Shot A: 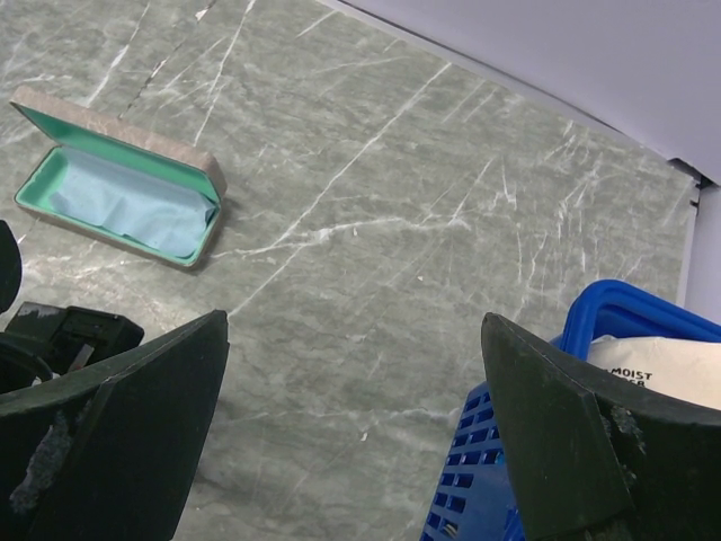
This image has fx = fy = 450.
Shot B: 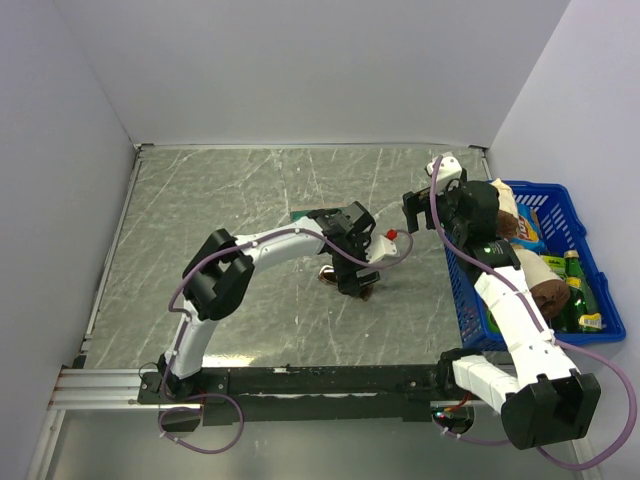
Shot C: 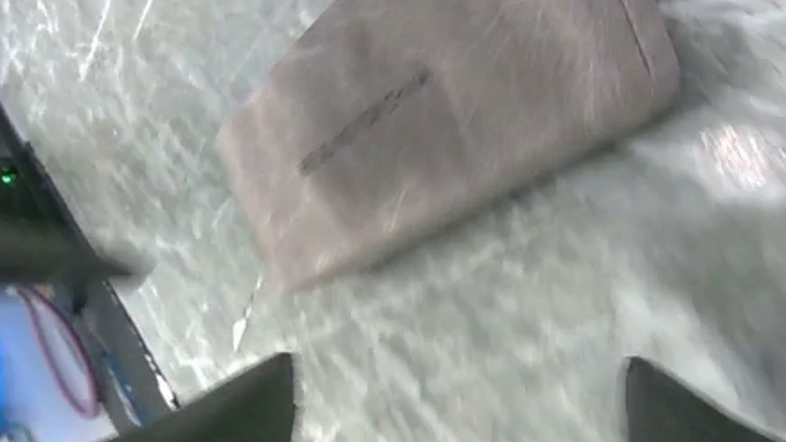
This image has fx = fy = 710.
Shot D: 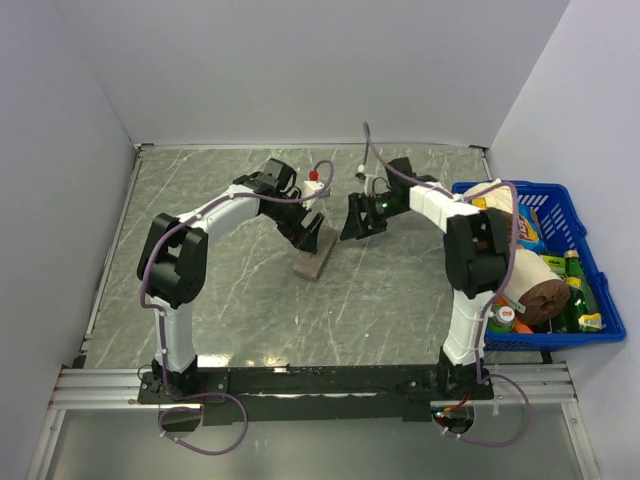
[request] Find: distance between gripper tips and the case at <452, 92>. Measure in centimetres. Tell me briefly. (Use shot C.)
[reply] Estimated at 6.8 cm.
